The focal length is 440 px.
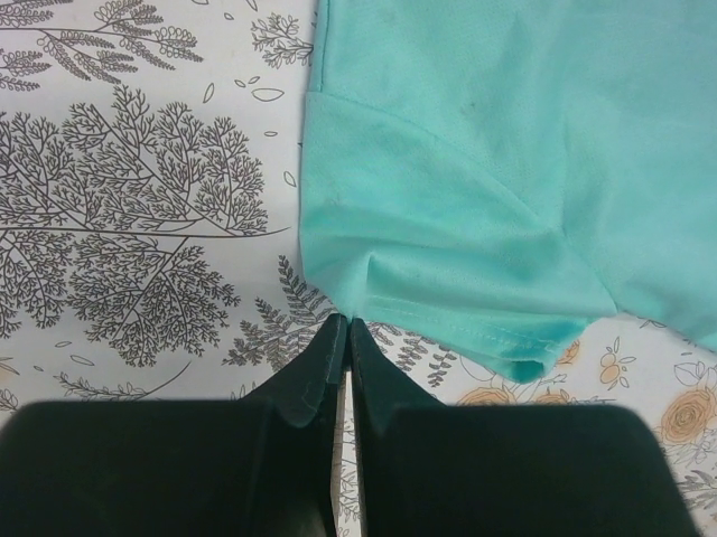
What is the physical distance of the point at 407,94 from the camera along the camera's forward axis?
0.170 metres

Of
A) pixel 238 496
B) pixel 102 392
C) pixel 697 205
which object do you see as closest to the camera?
pixel 238 496

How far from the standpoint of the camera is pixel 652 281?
0.213 m

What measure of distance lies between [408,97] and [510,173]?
0.180 ft

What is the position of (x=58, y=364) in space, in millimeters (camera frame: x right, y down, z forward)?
(-117, 37, 174)

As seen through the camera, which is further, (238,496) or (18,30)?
(18,30)

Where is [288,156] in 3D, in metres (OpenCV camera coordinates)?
(-0.024, -0.045, 0.170)

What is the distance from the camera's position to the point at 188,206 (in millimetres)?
167

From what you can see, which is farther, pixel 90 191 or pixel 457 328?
pixel 457 328

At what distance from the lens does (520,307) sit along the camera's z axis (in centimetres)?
19.8

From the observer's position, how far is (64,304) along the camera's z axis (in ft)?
0.550

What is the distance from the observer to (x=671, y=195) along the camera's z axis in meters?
0.207

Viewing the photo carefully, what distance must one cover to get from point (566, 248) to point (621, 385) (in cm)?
10.7

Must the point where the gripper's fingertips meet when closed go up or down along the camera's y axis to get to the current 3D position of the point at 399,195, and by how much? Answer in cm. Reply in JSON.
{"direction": "up", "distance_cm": 5.0}

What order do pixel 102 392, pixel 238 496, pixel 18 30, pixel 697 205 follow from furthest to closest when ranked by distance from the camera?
pixel 697 205 → pixel 102 392 → pixel 18 30 → pixel 238 496

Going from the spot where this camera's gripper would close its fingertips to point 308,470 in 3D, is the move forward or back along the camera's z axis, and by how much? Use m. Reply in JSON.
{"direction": "back", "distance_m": 0.098}

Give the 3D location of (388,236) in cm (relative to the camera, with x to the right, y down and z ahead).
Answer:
(1.6, -1.5, 18.2)

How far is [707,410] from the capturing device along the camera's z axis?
0.274 m

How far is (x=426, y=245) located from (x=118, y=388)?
0.143m

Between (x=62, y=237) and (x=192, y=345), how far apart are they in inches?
2.50

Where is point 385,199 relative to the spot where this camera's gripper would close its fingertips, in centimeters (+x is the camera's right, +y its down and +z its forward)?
(1.6, -4.8, 3.0)

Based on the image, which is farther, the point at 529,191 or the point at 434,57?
the point at 529,191

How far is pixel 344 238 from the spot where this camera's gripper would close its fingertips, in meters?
0.043

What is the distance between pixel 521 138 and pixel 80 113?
168 mm

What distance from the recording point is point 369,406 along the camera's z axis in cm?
7.2

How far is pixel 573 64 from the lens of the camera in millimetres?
180
